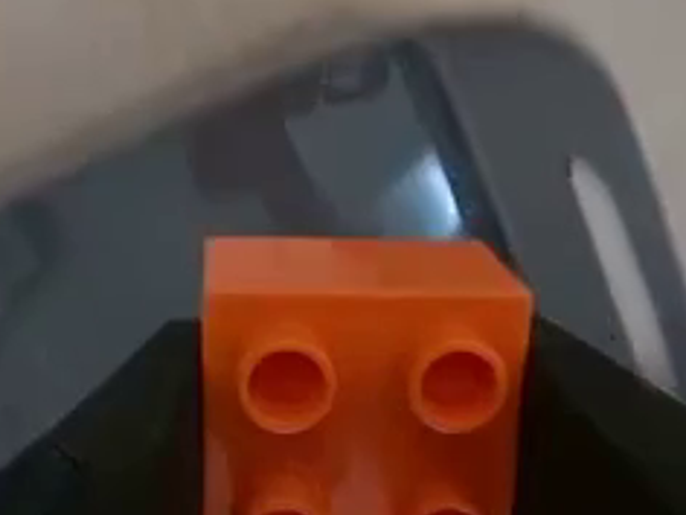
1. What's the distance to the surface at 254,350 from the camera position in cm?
8.6
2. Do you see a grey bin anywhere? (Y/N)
Y
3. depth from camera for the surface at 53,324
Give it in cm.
22.2
